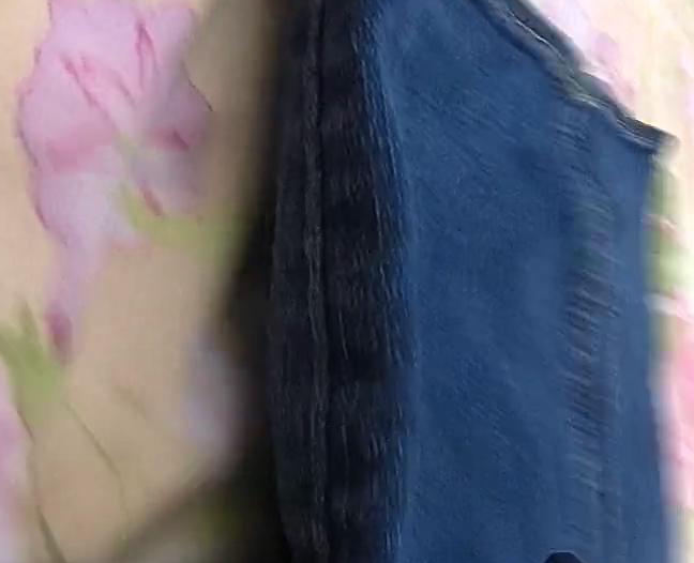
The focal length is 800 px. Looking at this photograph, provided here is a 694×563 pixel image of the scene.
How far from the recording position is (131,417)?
0.103 meters

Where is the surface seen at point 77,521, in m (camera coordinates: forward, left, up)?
(0.094, 0.035, -0.029)

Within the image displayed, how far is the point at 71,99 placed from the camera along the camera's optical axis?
0.097 metres

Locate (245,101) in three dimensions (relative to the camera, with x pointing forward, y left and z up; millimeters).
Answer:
(124, 16, 29)

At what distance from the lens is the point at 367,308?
0.385 feet

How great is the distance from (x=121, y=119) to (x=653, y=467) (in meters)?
0.338

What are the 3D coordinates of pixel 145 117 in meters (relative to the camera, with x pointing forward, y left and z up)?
(0.108, 0.028, 0.023)

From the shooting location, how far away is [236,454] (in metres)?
0.117

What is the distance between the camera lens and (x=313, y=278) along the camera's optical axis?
0.392ft

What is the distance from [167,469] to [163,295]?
0.079 feet

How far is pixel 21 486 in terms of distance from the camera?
0.088 metres

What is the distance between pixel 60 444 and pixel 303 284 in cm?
4.4

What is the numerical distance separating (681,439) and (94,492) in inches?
16.33

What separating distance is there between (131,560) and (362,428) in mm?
38

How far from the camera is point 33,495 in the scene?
8.9 centimetres

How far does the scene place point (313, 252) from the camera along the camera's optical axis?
120mm

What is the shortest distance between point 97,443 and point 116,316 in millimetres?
17

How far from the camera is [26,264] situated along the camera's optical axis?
0.091 meters
